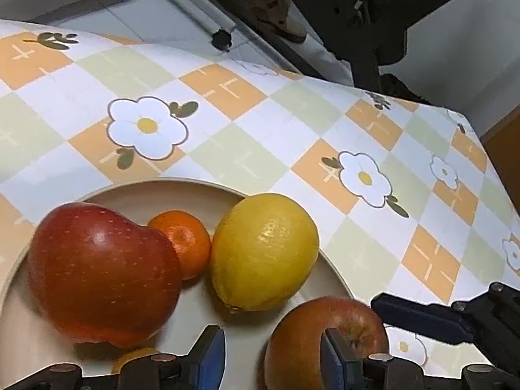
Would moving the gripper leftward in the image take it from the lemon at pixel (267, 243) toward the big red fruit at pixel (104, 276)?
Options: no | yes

yes

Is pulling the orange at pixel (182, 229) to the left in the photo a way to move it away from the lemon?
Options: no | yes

yes

